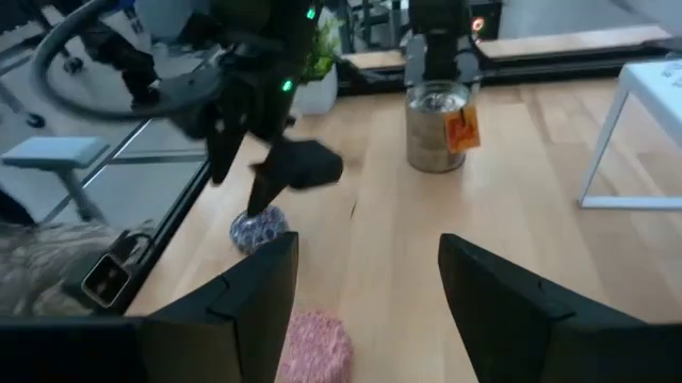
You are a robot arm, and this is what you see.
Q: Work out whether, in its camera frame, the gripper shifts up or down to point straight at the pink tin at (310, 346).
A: Down
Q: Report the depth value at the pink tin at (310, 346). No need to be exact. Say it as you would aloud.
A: Two hundred sixty-five millimetres
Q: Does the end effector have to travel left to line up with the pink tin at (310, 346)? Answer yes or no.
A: Yes
